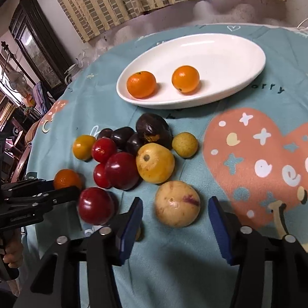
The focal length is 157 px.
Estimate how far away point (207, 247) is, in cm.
11.4
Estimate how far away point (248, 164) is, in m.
0.135
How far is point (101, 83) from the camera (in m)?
0.343
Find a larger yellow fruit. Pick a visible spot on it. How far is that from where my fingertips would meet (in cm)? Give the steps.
Where the fingertips would meet: pixel (178, 204), depth ~ 12.9 cm
Larger yellow fruit: pixel (154, 163), depth ~ 13.5 cm
Forward = object depth - fingertip depth = 13.5 - 12.9 = 0.6 cm
Right of the fingertips ~ -2.0 cm
Down from the fingertips ~ -3.4 cm
Distance = sqrt(forward**2 + right**2 + down**2) = sqrt(0.6**2 + (-2.0)**2 + (-3.4)**2) = 4.0 cm
